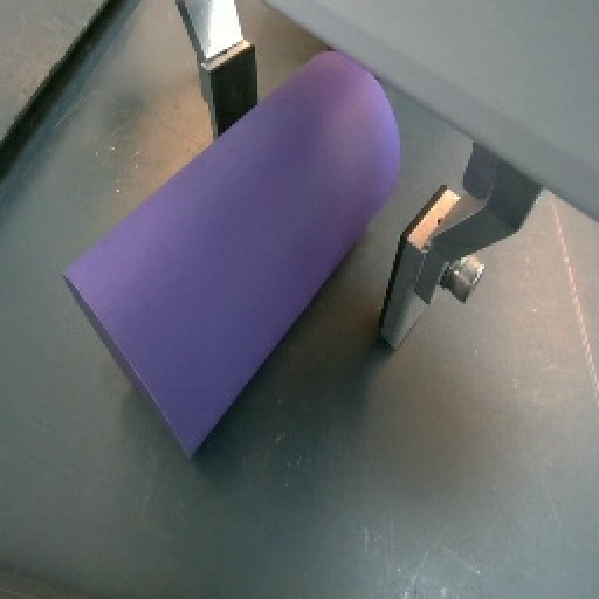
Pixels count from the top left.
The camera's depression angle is 55°.
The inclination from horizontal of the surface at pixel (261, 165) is 8°.
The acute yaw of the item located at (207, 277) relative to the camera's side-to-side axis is 49°.
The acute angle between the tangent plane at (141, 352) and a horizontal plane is 38°.
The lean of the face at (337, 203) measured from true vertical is 31°.
